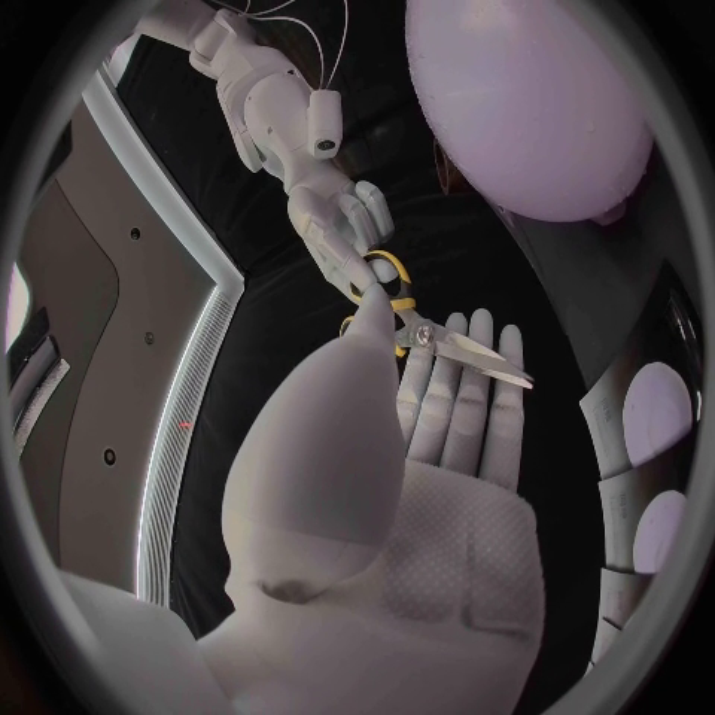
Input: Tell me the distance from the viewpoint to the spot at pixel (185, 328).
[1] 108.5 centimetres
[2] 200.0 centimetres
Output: 1
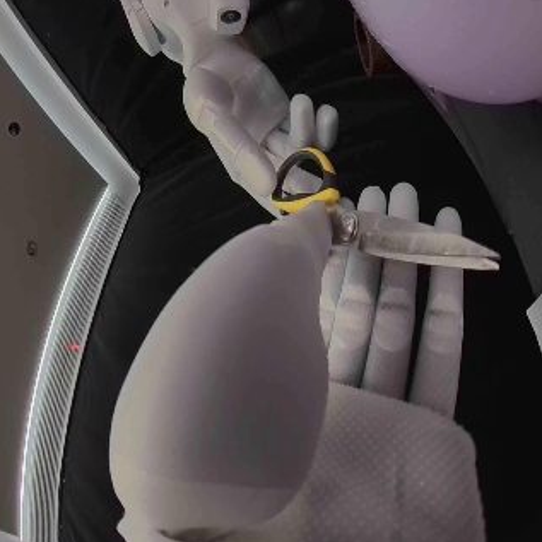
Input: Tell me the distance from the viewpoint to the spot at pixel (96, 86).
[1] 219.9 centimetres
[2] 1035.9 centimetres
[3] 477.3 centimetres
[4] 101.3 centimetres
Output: 4
